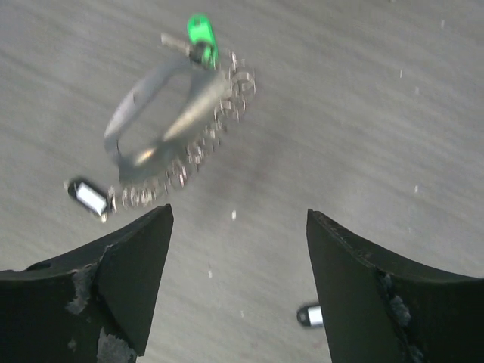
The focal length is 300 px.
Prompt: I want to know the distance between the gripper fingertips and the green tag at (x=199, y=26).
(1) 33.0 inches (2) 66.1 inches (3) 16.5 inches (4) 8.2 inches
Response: 4

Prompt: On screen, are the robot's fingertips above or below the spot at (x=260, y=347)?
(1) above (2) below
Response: 1

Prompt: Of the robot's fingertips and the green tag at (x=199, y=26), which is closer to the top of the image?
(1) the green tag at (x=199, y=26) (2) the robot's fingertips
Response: 1

